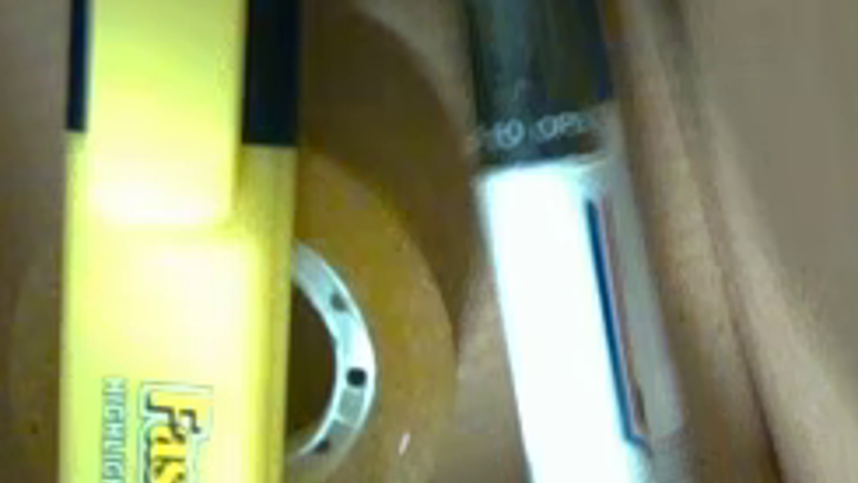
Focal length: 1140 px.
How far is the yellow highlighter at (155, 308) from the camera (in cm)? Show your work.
True size ≈ 2.4 cm
Opposite edges: (63, 305), (284, 314)
Size in the image = √((284 − 63)² + (314 − 305)²) = 221 px
Depth = focal length × true size / size in the image = 1140 × 2.4 / 221 = 12.4 cm
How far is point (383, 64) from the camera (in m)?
0.152
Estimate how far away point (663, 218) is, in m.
0.156
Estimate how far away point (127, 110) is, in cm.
11.9
